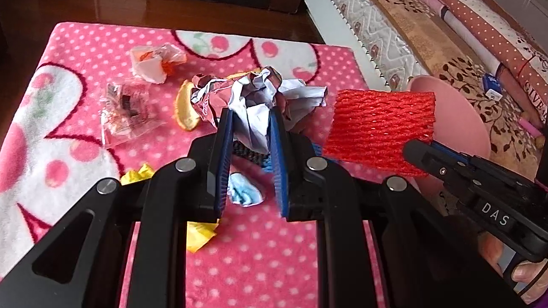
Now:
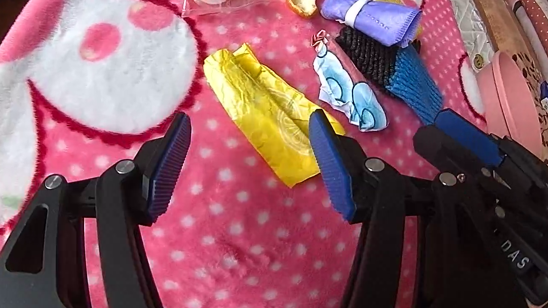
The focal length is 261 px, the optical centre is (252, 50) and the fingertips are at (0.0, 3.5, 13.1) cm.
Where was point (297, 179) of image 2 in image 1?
[197, 246]
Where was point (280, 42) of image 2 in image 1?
[176, 153]
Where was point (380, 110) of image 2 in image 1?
[255, 190]
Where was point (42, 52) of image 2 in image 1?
[21, 185]
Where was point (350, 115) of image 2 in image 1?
[231, 197]
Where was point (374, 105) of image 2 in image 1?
[249, 188]
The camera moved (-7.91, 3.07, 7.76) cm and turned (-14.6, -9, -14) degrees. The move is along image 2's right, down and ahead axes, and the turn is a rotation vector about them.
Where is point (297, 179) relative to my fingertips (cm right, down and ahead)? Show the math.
In image 1: (197, 246)
Lens distortion: too large to triangulate
Depth ~ 14.2 cm
Right of the camera ~ 2.7 cm
Down from the camera ~ 7.7 cm
Offset = (right, down, depth) - fingertips = (2.7, 7.7, 14.2) - (0.0, 3.5, 13.1) = (2.7, 4.2, 1.1) cm
Would the fingertips close on that exact spot? no
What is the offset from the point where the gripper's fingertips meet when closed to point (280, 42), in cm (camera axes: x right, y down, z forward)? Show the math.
In image 1: (176, 153)
Lens distortion: too large to triangulate
Depth ~ 21.1 cm
Right of the camera = (x - centre x) * depth / focal length = (280 - 252) * 21.1 / 261 = 2.3 cm
Down from the camera = (y - centre y) * depth / focal length = (42 - 50) * 21.1 / 261 = -0.6 cm
Offset = (right, down, depth) - fingertips = (2.3, -0.6, 21.1) - (0.0, 3.5, 13.1) = (2.3, -4.1, 8.0) cm
Would the fingertips close on that exact spot? no
